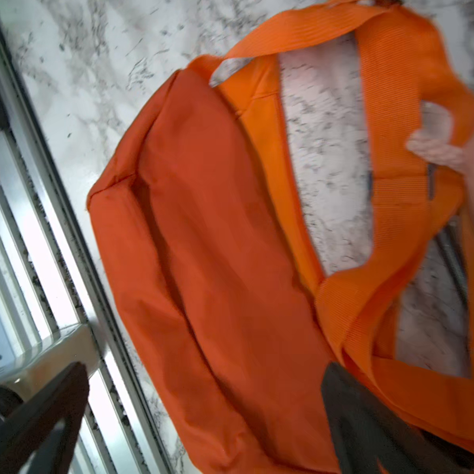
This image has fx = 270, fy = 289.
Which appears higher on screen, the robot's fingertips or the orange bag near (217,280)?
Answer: the orange bag near (217,280)
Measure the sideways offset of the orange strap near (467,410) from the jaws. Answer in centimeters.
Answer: 20.0 cm to the right
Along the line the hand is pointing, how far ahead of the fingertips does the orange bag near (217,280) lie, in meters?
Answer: roughly 0.119 m
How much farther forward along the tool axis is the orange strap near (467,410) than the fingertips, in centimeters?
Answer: roughly 6.4 cm
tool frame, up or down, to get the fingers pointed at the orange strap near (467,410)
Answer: down
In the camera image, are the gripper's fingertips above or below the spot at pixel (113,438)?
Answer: above
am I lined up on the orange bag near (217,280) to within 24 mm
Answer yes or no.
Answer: no
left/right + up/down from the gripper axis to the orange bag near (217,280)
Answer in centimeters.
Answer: 0.7 cm to the right and 4.6 cm down
